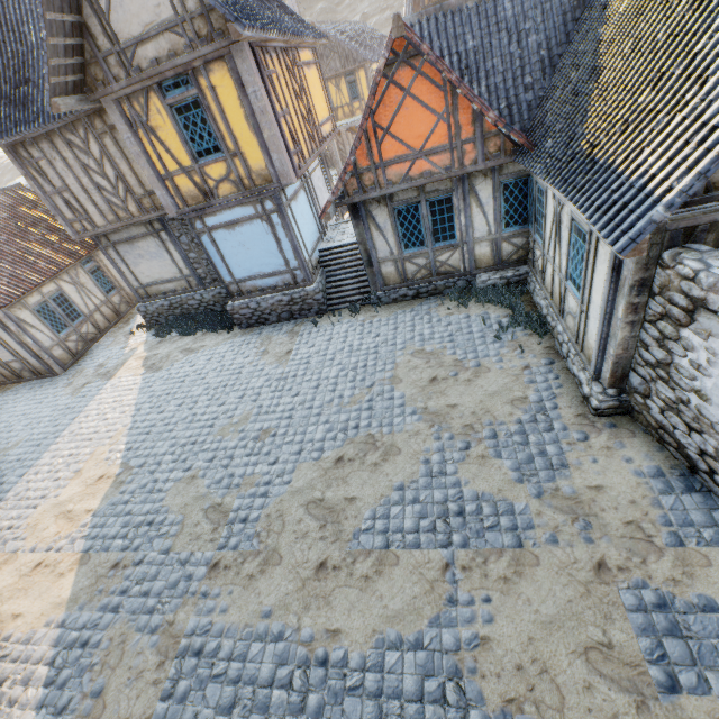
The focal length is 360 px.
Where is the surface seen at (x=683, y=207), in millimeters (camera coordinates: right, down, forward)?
(4099, -1925, 4547)

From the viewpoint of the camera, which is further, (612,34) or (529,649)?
(612,34)

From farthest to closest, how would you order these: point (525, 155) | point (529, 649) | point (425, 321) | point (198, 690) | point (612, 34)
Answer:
point (425, 321)
point (525, 155)
point (612, 34)
point (198, 690)
point (529, 649)

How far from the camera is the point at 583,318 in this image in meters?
6.61

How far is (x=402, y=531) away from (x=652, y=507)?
12.0 feet

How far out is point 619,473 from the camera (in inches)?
223

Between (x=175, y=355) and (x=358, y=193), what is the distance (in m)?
8.45

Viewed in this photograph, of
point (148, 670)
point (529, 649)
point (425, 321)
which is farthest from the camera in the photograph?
point (425, 321)

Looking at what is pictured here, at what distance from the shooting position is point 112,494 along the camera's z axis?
830 cm

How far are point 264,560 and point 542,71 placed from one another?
1159 centimetres

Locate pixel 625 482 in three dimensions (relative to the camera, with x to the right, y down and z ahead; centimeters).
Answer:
(409, 189, 553)

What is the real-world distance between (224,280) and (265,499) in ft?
25.1

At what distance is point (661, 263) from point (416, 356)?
5195 millimetres

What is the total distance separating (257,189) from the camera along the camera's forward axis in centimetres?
990

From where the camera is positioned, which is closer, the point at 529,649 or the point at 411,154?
the point at 529,649

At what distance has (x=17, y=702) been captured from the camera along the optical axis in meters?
5.50

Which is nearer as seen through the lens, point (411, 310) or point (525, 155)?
point (525, 155)

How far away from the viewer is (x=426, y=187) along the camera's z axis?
363 inches

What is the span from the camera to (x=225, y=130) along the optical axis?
9109 millimetres

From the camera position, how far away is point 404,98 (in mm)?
7621

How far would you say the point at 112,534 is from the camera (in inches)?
293

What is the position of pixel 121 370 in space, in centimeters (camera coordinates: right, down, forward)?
(-855, 38, 1293)

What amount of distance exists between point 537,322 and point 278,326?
7933mm
